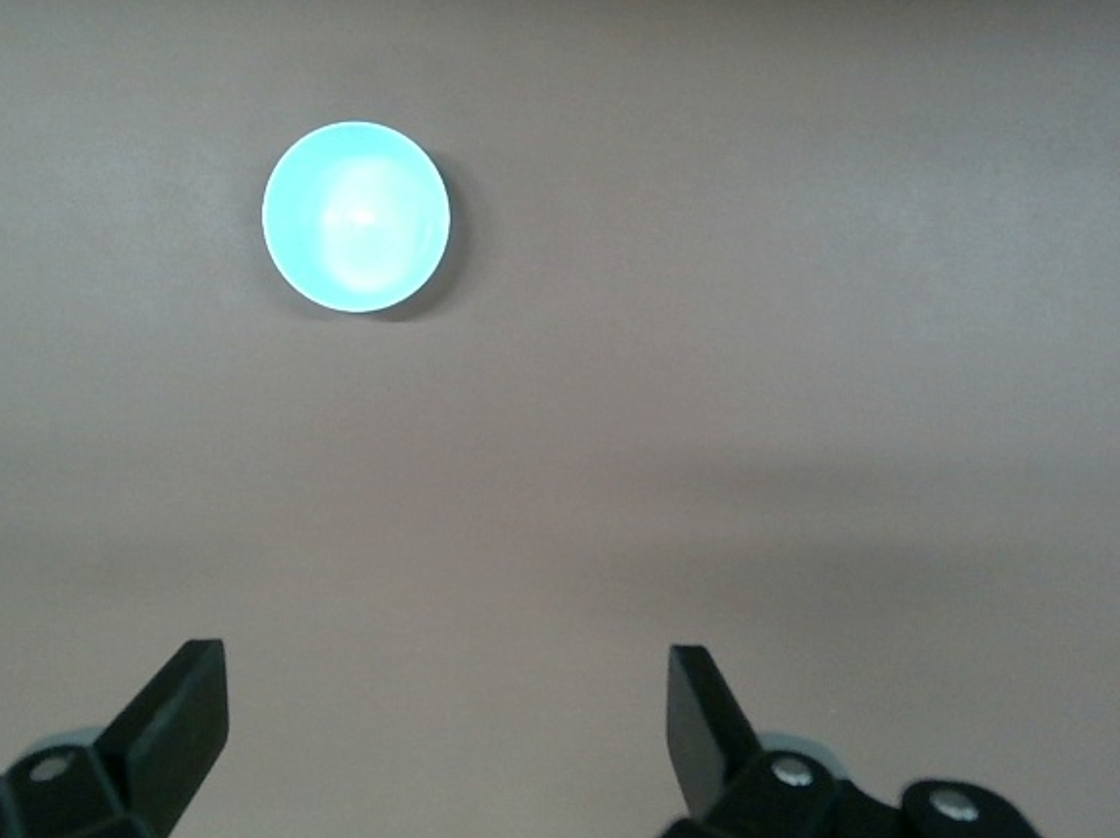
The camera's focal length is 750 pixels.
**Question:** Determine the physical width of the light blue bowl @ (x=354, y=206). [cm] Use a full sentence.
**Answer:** The light blue bowl @ (x=354, y=206) is roughly 12.0cm across.

